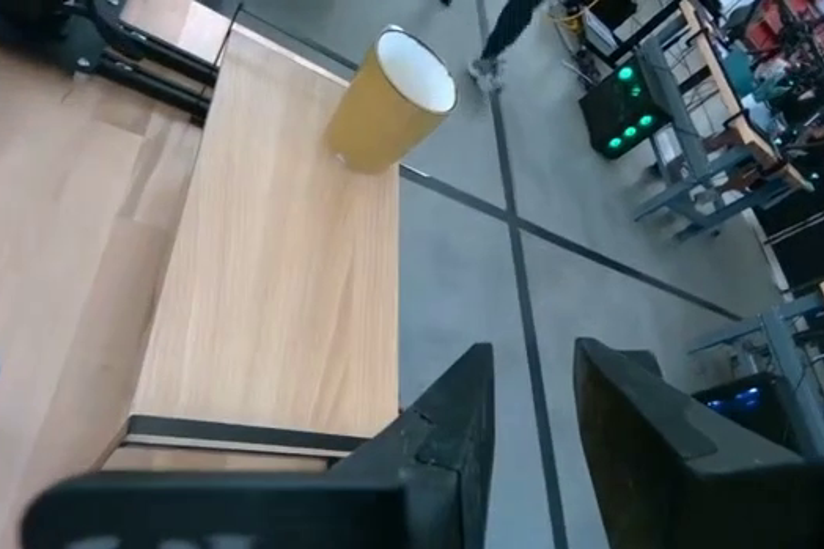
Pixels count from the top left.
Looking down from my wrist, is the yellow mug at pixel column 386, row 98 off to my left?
yep
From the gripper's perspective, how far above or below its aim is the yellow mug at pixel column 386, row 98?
In the wrist view, the vertical jog that puts the tool tip in line with the yellow mug at pixel column 386, row 98 is 1.9 inches up.
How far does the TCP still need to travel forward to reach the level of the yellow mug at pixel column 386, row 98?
Along the tool axis, the yellow mug at pixel column 386, row 98 sits beyond the tool tip by 15.3 inches.
